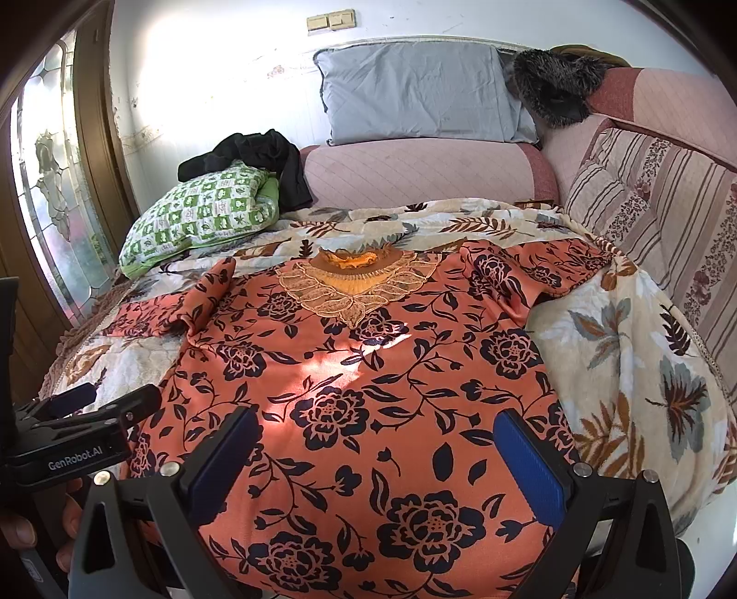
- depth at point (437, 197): 66.9cm
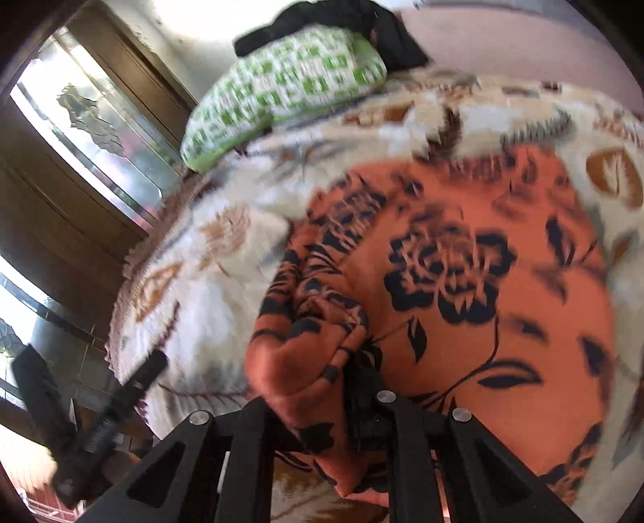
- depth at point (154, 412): 24.0cm
